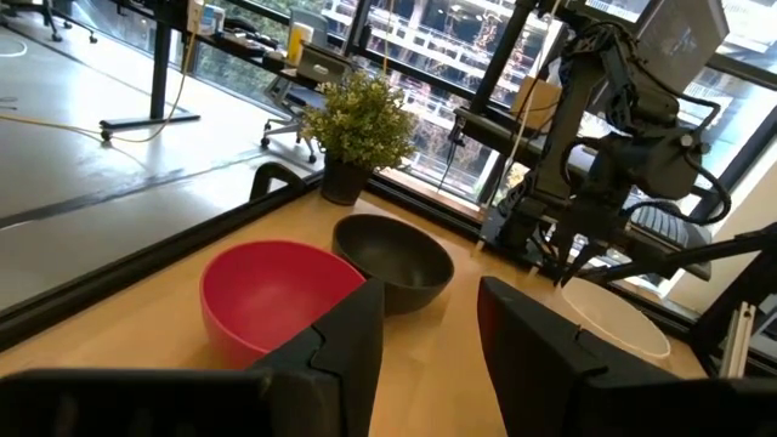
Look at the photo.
Looking at this shot, is the red bowl at (273, 284) on the right side of the fingertips?
1. No 2. Yes
-> 1
In the photo, is the black bowl at (395, 254) right or left of the red bowl at (273, 284)?
1. left 2. right
-> 2
